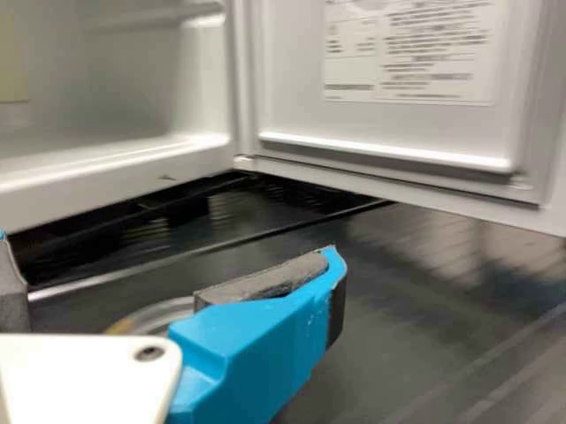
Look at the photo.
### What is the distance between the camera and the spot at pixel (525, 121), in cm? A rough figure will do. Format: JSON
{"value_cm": 27}

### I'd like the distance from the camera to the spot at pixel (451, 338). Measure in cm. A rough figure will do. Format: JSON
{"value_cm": 23}

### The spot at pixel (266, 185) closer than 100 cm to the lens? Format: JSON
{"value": true}

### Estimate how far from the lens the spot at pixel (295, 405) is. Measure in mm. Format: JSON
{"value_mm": 187}

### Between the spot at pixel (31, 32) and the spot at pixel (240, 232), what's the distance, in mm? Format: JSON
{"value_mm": 437}

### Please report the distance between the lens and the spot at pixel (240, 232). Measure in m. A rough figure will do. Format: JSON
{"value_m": 0.39}

